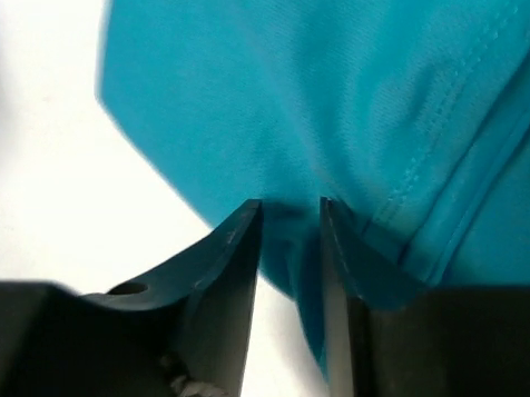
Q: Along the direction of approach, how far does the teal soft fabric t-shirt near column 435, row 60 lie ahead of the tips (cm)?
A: Approximately 1.7 centimeters
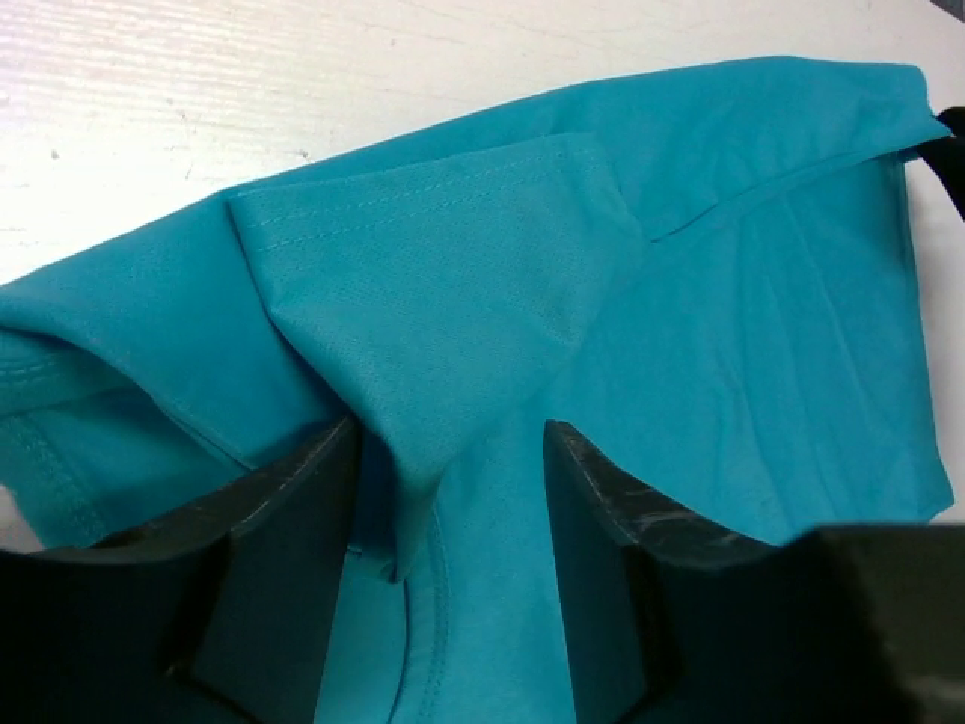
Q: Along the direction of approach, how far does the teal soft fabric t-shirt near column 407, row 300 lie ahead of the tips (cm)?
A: Approximately 4.4 centimeters
